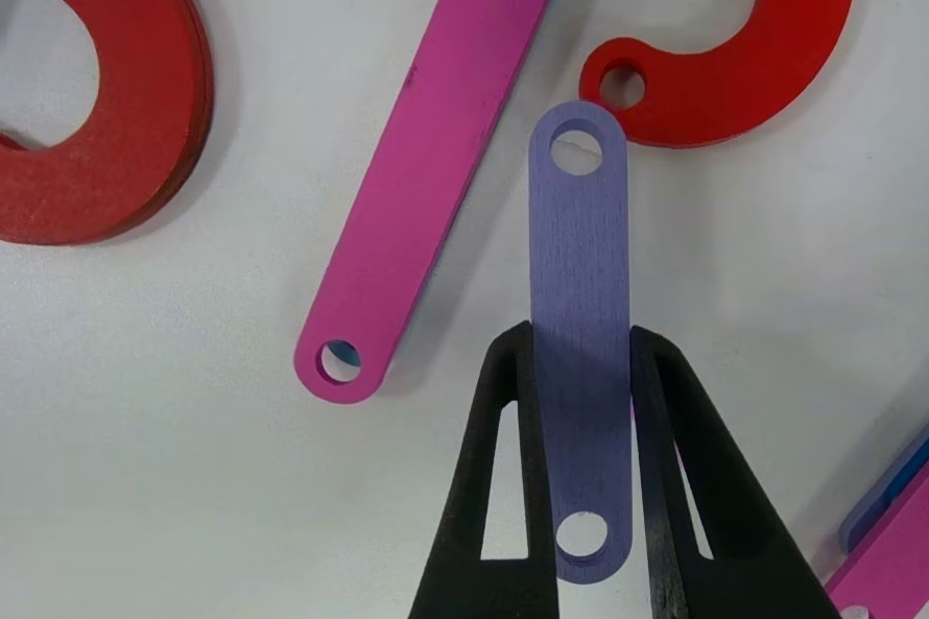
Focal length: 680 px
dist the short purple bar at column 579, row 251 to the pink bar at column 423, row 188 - 4 cm
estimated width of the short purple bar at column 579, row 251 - 2 cm
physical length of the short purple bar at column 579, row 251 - 9 cm
